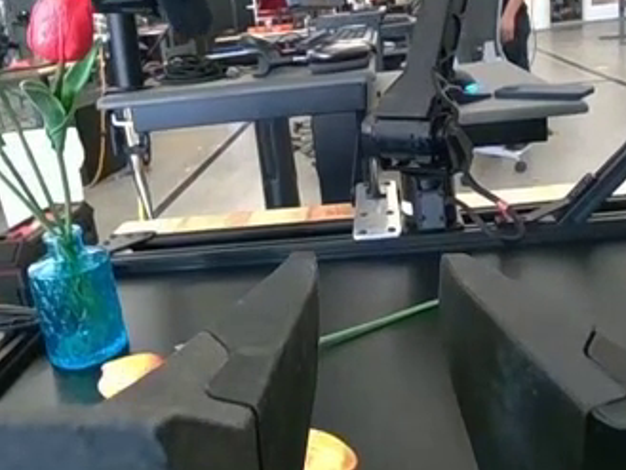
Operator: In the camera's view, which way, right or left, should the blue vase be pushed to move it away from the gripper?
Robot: left
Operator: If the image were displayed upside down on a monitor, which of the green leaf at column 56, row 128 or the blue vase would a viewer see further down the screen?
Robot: the green leaf
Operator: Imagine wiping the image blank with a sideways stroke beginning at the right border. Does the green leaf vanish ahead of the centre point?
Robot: no
